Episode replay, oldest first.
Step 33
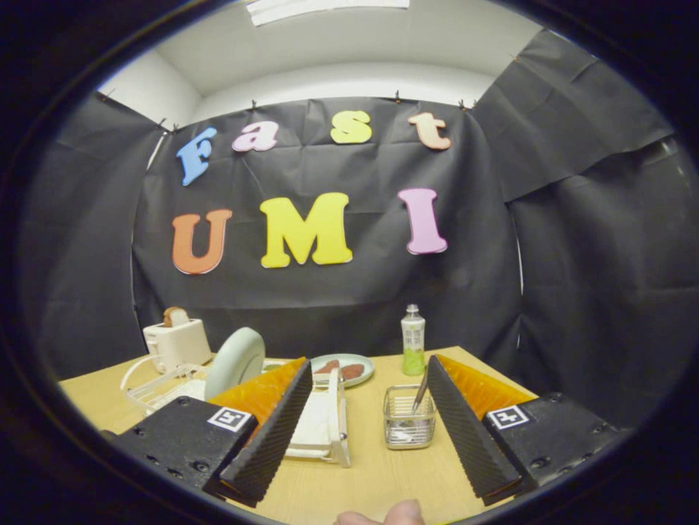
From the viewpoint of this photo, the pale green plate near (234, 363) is 26.5 cm away.
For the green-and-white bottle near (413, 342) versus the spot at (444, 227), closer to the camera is the green-and-white bottle near (413, 342).
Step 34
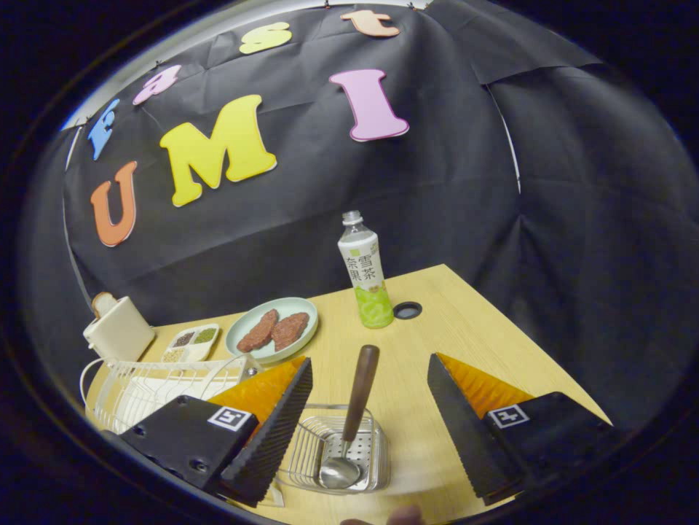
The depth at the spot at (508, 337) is 25.0 cm.
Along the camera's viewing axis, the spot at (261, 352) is 37.5 cm out.
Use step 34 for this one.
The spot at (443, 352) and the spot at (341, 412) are 16.1 cm apart.
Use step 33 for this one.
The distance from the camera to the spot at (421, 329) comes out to 53.4 cm.
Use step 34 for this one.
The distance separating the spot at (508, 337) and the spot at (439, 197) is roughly 48.5 cm.
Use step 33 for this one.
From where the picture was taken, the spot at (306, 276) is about 85.6 cm away.
